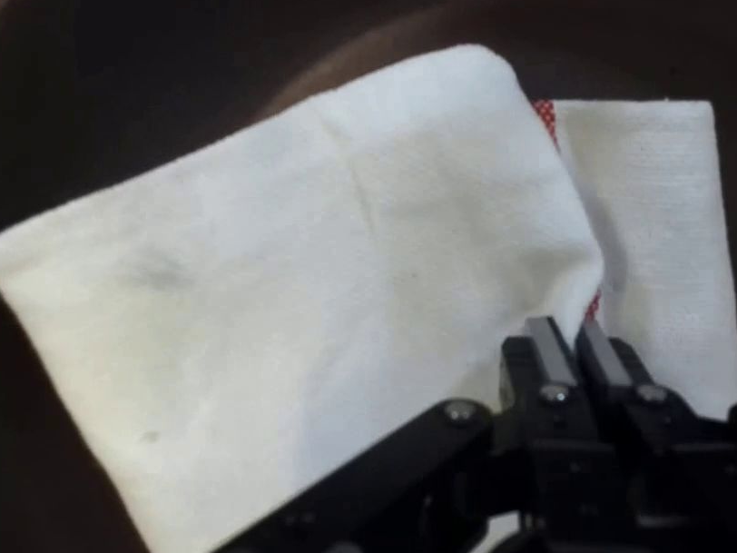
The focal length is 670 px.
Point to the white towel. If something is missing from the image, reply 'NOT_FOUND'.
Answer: (x=247, y=301)
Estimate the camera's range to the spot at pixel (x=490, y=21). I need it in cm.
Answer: about 18.1 cm
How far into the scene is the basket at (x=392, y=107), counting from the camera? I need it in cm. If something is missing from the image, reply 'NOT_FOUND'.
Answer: NOT_FOUND
